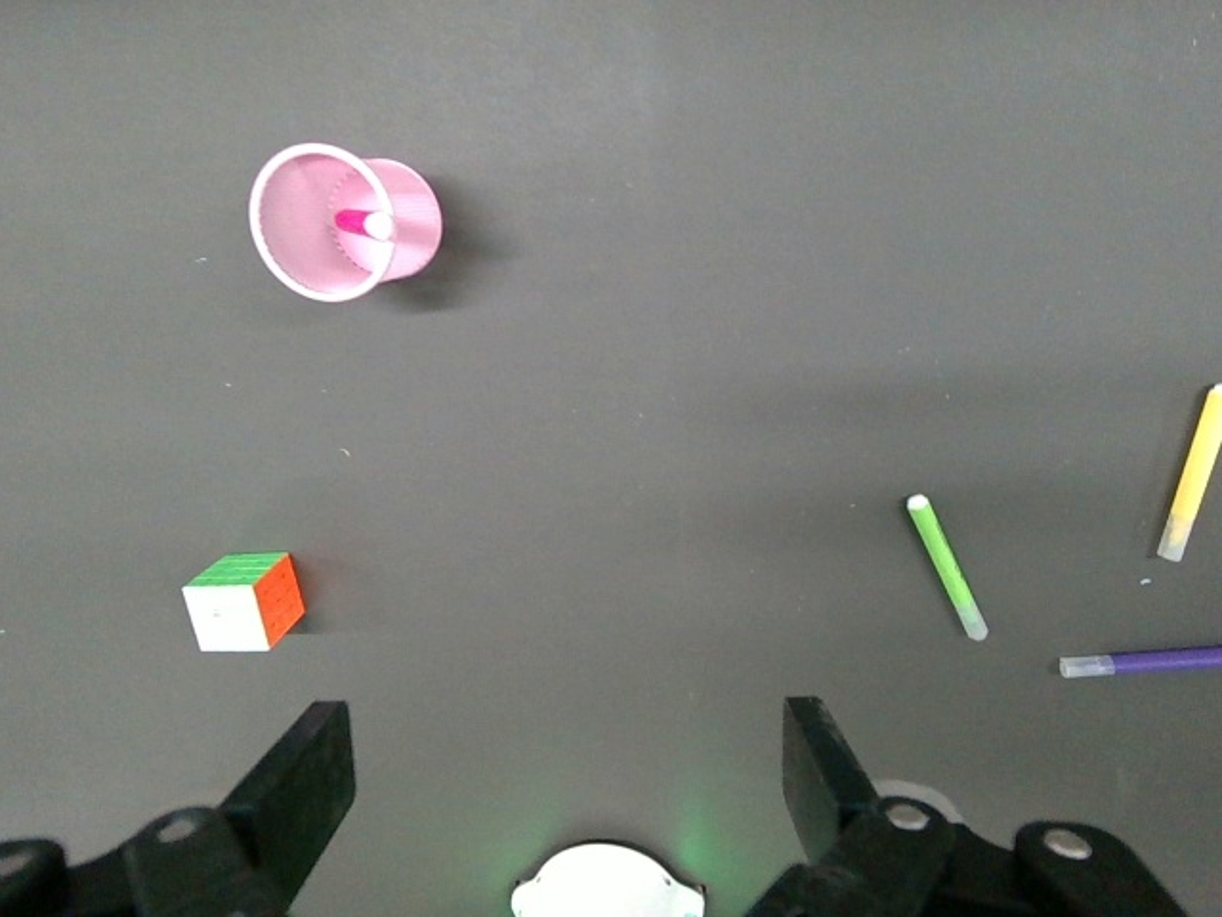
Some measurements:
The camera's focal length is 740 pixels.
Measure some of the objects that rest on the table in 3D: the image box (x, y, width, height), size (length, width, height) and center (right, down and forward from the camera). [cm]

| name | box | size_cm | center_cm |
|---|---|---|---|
| pink pen cup | [250, 143, 193, 159] | [9.0, 8.8, 10.3] | [-16.5, -15.1, 47.9] |
| rubik's cube | [183, 552, 123, 99] | [7.1, 6.2, 5.8] | [-29.7, 11.3, 61.1] |

